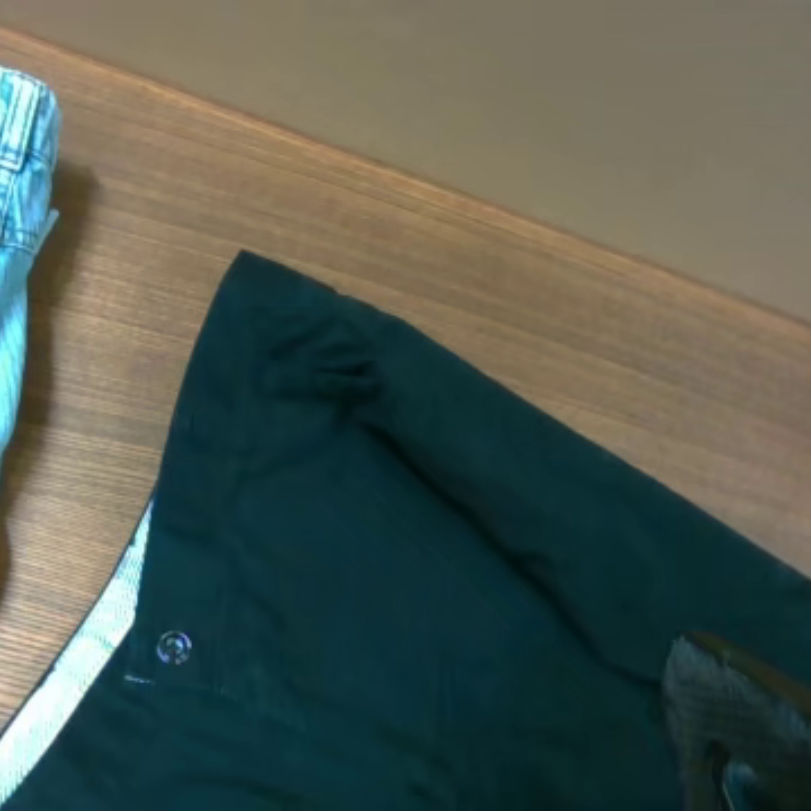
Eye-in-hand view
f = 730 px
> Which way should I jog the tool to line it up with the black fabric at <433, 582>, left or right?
right
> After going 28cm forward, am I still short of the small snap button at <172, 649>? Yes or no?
No.
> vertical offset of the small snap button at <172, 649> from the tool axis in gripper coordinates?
18.4cm down.
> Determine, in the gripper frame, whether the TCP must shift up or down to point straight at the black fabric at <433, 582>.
Down.
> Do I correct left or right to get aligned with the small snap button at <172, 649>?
left
